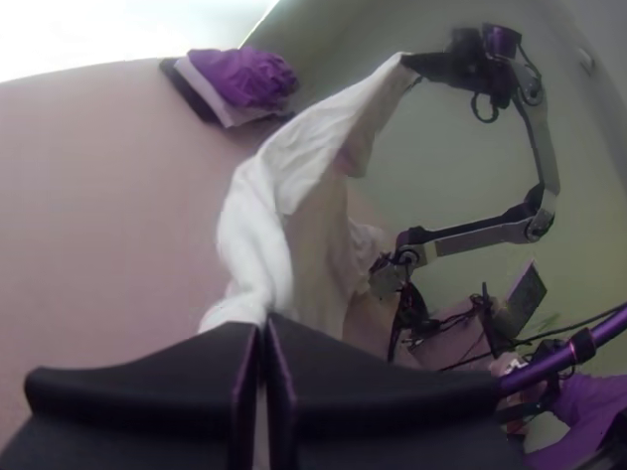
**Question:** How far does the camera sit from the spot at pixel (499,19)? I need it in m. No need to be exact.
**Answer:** 1.41 meters

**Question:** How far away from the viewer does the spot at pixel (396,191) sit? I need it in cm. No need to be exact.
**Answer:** 200 centimeters

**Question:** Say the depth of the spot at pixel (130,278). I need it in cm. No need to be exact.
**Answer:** 33 centimeters

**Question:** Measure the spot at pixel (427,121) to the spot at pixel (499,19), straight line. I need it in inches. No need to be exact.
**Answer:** 31 inches

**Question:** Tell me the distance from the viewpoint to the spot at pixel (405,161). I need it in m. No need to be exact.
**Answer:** 1.93 meters

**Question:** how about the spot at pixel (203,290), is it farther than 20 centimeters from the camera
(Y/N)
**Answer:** Y

